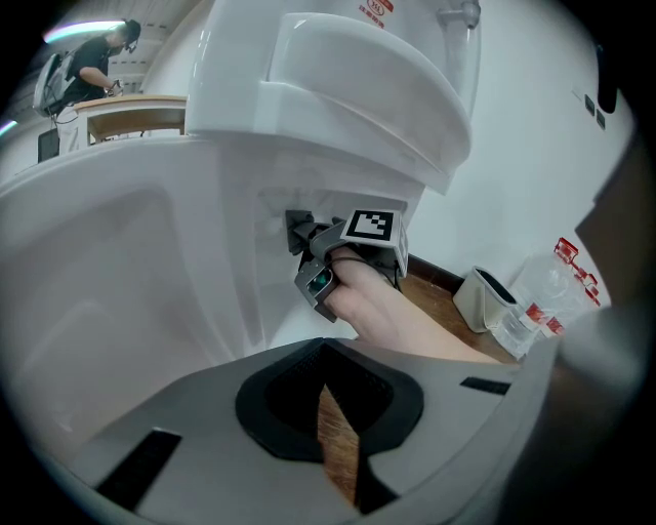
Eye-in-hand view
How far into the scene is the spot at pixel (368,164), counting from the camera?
128 millimeters
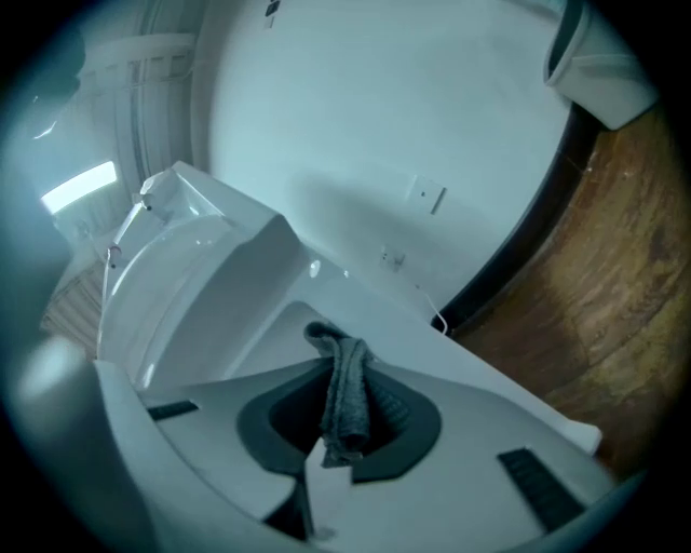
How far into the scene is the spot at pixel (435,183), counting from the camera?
388 millimeters
